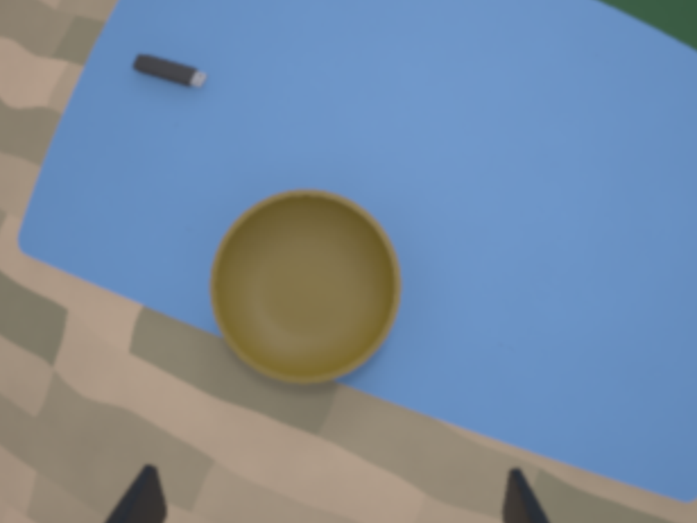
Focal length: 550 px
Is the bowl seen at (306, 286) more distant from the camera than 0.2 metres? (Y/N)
Y

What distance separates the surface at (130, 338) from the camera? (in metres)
Approximately 0.276 metres

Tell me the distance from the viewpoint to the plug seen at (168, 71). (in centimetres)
Approximately 27.9 centimetres

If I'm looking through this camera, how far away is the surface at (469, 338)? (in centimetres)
Approximately 26.3 centimetres

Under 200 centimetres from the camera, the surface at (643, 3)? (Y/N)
Y

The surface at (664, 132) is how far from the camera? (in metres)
Approximately 0.265 metres

